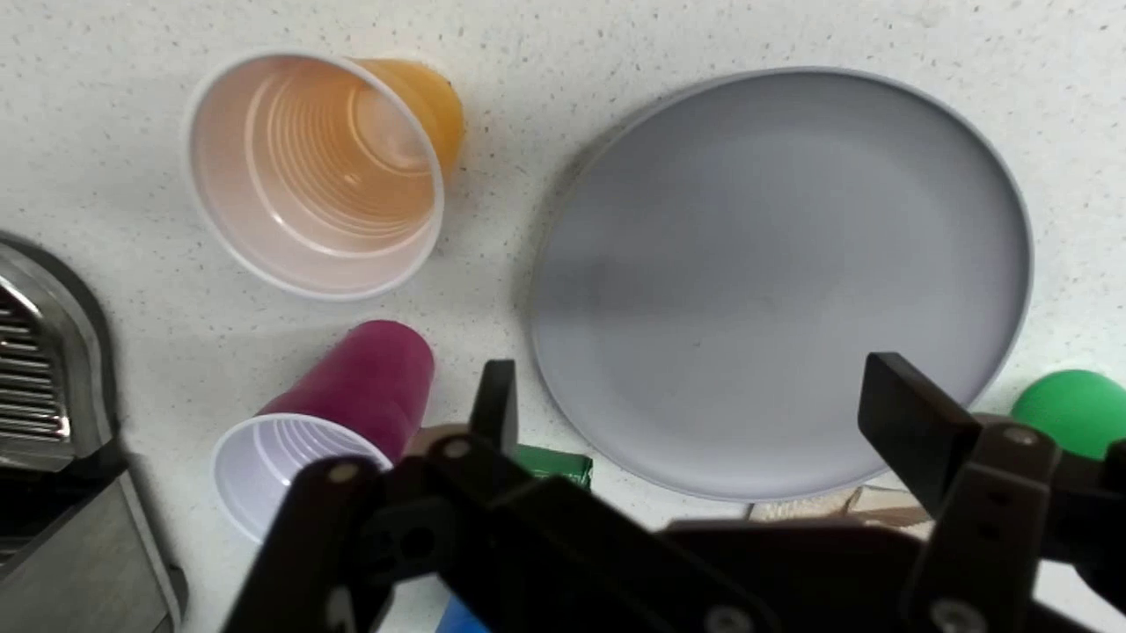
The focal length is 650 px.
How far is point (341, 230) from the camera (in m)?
0.268
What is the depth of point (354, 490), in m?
0.103
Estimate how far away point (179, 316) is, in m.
0.392
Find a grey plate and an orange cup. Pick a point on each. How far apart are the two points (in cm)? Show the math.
Grey plate: pixel (774, 265), depth ≈ 35.1 cm
Orange cup: pixel (325, 177), depth ≈ 28.3 cm
Gap in the image plane ≈ 22.1 cm
Depth gap = 35.1 - 28.3 = 6.8 cm
Distance = sqrt(gap in the image plane^2 + depth gap^2) = sqrt(22.1^2 + 6.8^2) = 23.1 cm
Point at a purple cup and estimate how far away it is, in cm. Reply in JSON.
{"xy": [369, 379], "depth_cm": 31.6}
